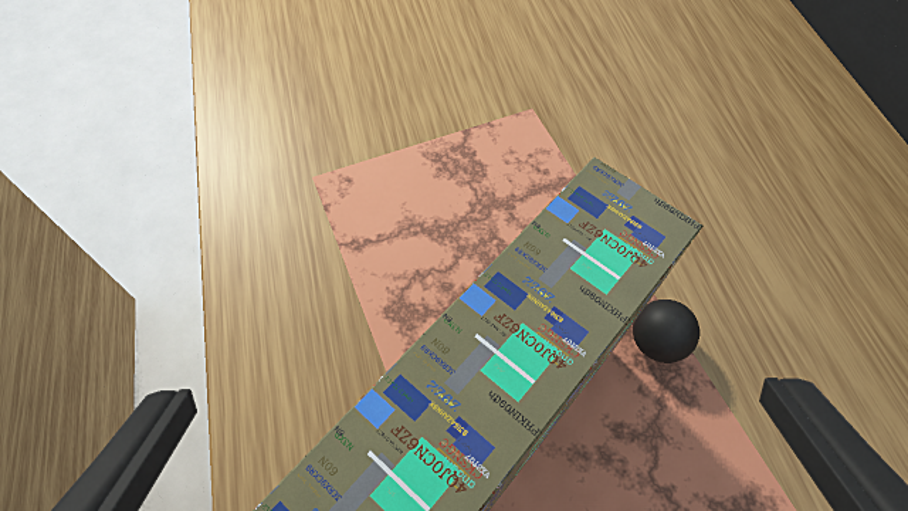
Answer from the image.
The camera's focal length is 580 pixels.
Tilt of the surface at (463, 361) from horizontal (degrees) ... 0
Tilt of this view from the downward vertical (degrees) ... 30
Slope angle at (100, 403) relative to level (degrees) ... 90
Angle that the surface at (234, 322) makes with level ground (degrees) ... 0
